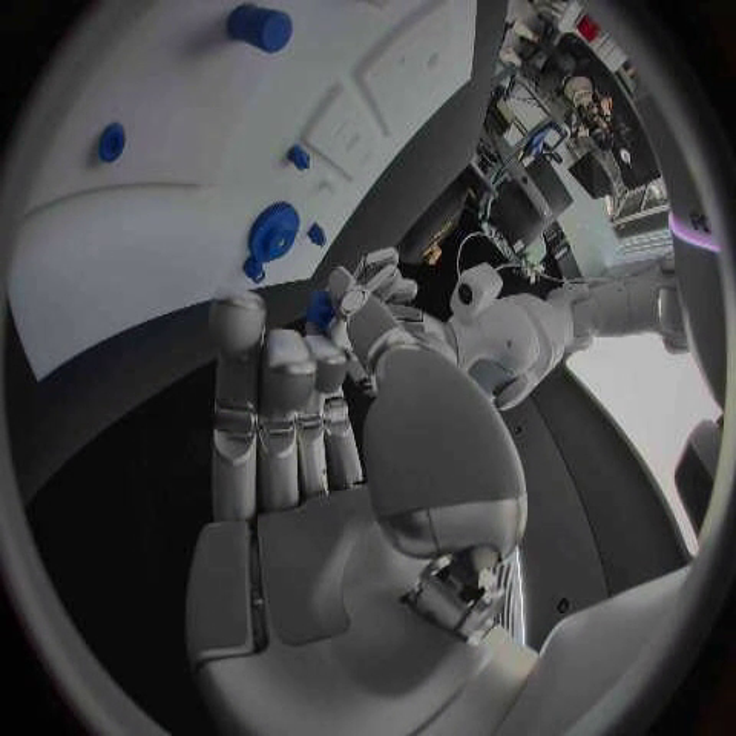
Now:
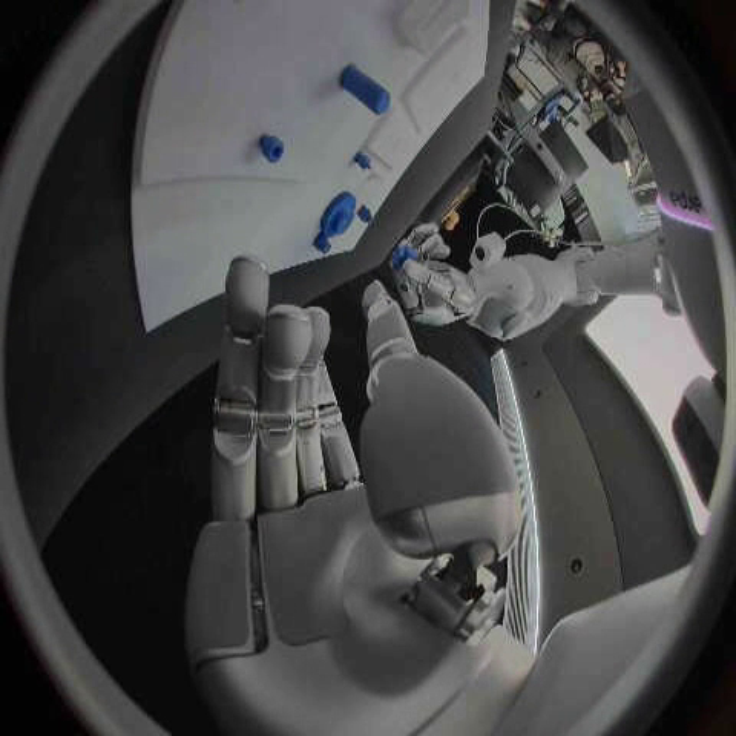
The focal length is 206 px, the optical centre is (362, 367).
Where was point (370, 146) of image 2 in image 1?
[311, 140]
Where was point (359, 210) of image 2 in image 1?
[309, 229]
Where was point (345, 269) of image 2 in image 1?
[304, 299]
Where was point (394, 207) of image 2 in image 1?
[363, 231]
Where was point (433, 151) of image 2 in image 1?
[409, 166]
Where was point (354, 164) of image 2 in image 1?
[289, 164]
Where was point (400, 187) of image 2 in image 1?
[369, 207]
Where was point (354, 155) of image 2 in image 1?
[287, 151]
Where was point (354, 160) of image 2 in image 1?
[288, 157]
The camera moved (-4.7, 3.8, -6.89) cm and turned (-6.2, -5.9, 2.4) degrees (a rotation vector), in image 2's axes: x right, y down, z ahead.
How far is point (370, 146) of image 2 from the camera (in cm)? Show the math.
Same point in image 1: (311, 140)
Lens distortion: too large to triangulate
Estimated depth ≈ 18.3 cm
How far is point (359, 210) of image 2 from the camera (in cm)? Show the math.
Same point in image 1: (309, 229)
Lens distortion: too large to triangulate
Estimated depth ≈ 30.3 cm
